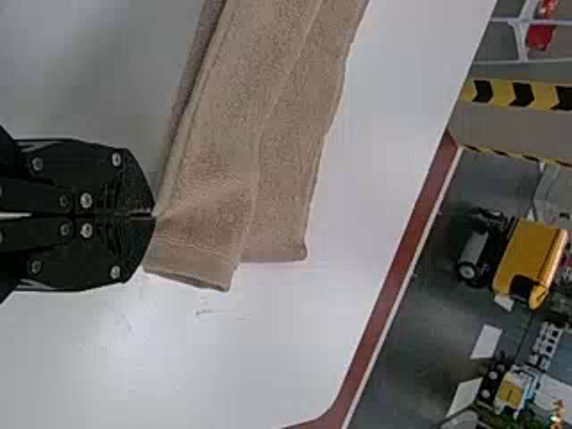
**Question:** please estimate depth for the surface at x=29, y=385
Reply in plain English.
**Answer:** The camera is 24.4 centimetres from the surface at x=29, y=385.

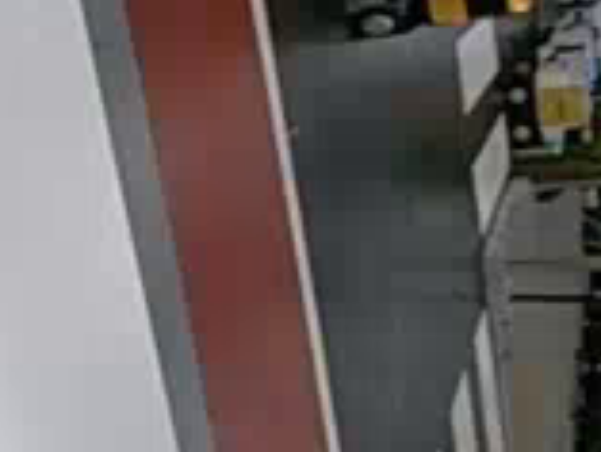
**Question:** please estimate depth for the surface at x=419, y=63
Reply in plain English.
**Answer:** The camera is 523.5 centimetres from the surface at x=419, y=63.

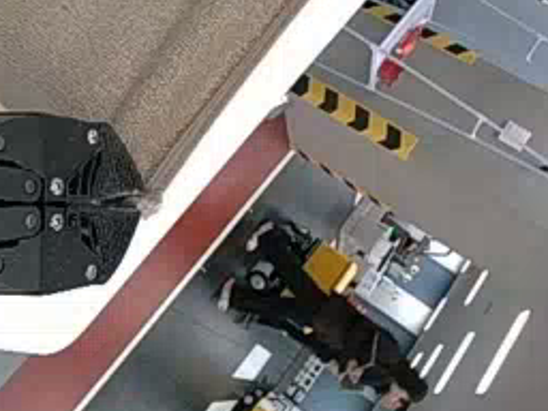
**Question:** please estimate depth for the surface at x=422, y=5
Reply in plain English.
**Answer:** The camera is 216.9 centimetres from the surface at x=422, y=5.

